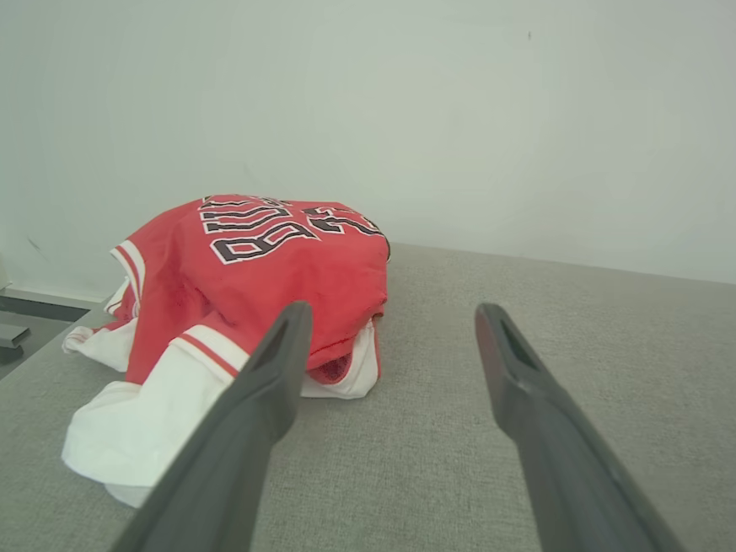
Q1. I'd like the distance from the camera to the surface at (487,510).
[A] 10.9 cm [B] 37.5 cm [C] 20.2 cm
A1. C

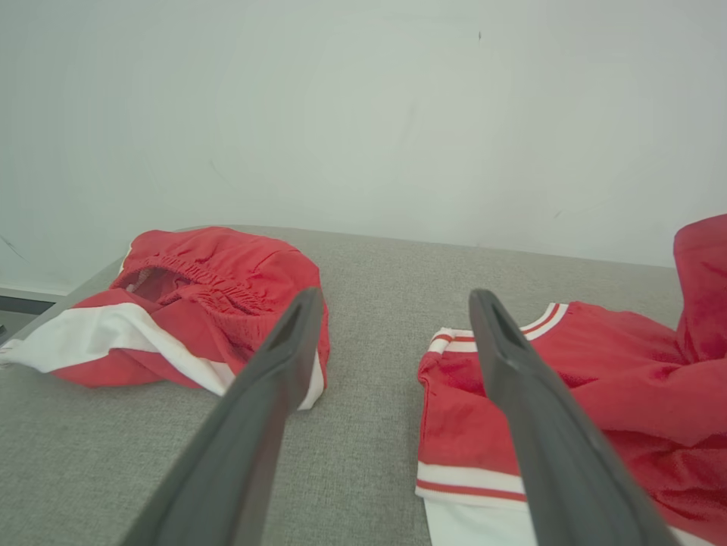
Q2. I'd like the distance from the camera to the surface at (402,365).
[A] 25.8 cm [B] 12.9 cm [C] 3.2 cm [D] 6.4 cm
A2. A

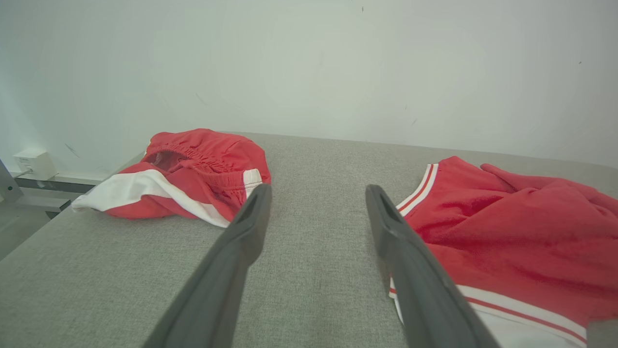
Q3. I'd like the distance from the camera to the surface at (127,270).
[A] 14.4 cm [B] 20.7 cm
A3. B

